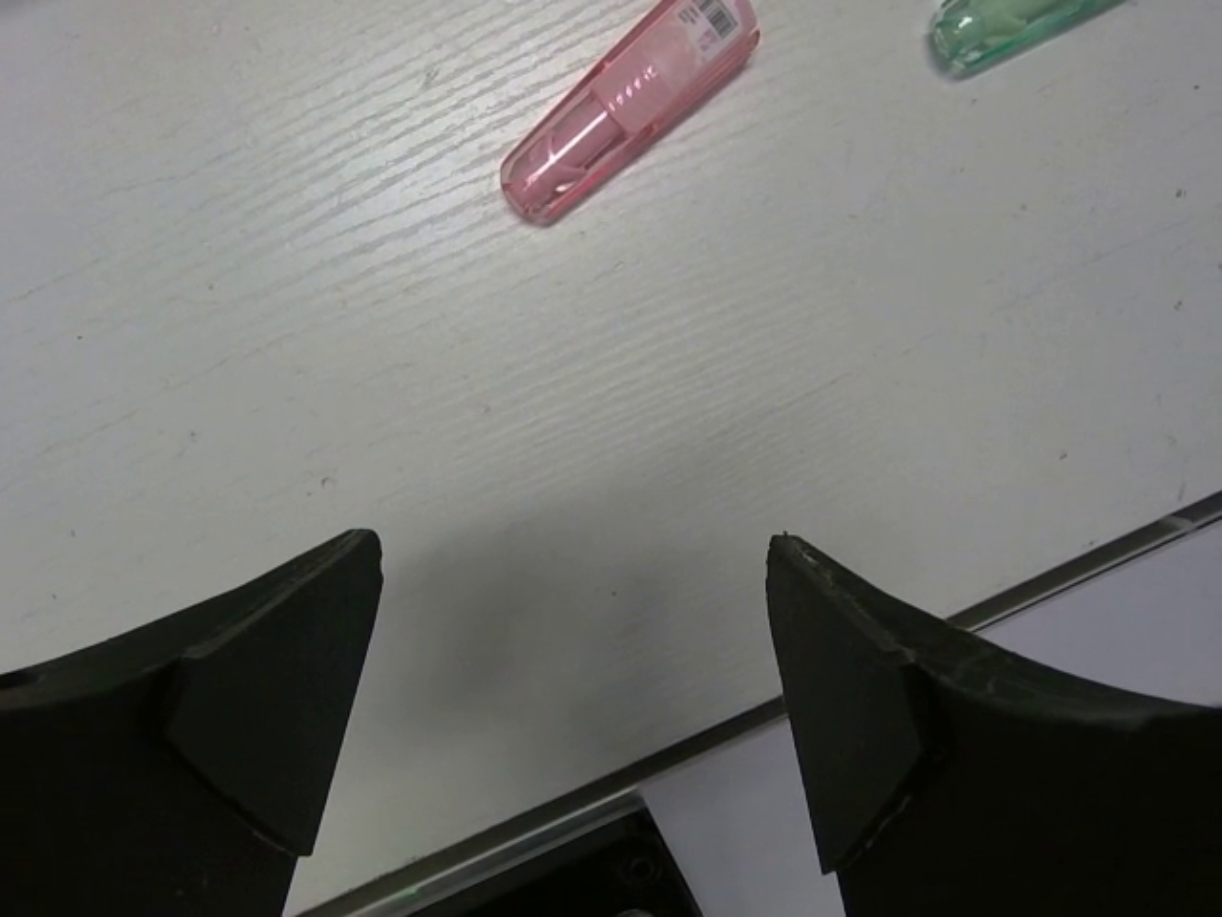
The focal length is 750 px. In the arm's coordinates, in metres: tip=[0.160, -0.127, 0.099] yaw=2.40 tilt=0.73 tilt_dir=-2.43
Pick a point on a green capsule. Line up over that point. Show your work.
Green capsule: pixel (978, 33)
Going straight down, the gripper lands at: (553, 473)
Error right in the image: about 0.124 m
Error up in the image: about 0.130 m
Image right, in the arm's axes = (cos(yaw), sin(yaw)) = (cos(2.40), sin(2.40)) = (-0.737, 0.675)
Image up, in the arm's axes = (-sin(yaw), cos(yaw)) = (-0.675, -0.737)
Move = error right * image right + error up * image up = 0.124 * (-0.737, 0.675) + 0.130 * (-0.675, -0.737) = (-0.179, -0.012) m
Goal = tip + move = (0.160, -0.127) + (-0.179, -0.012) = (-0.019, -0.139) m
Length of the move = sqrt((-0.179)^2 + (-0.012)^2) = 0.179 m
Lined up already (within 0.02 m)? 0.179 >= 0.02, so no
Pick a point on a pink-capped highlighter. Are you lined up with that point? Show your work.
Pink-capped highlighter: pixel (690, 46)
Going straight down, the gripper lands at: (553, 473)
Error right in the image: about 0.039 m
Error up in the image: about 0.122 m
Image right, in the arm's axes = (cos(yaw), sin(yaw)) = (cos(2.40), sin(2.40)) = (-0.737, 0.675)
Image up, in the arm's axes = (-sin(yaw), cos(yaw)) = (-0.675, -0.737)
Move = error right * image right + error up * image up = 0.039 * (-0.737, 0.675) + 0.122 * (-0.675, -0.737) = (-0.111, -0.064) m
Goal = tip + move = (0.160, -0.127) + (-0.111, -0.064) = (0.049, -0.191) m
Length of the move = sqrt((-0.111)^2 + (-0.064)^2) = 0.128 m
Lined up (within 0.02 m)? 0.128 >= 0.02, so no
